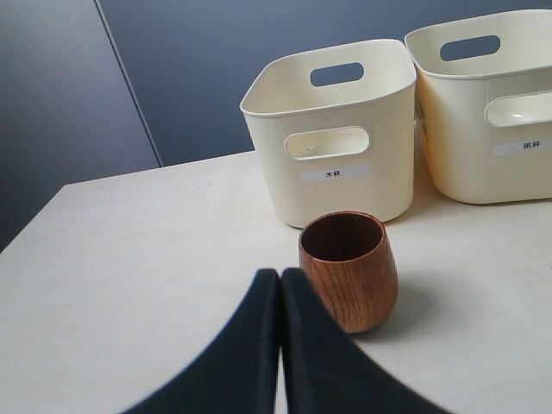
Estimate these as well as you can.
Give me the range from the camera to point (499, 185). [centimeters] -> 45.5 centimeters
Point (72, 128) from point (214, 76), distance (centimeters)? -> 38.7 centimeters
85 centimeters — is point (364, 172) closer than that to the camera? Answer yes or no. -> yes
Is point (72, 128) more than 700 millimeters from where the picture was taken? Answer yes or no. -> yes
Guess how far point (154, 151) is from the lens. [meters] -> 1.123 meters
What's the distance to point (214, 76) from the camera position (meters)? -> 1.026 meters
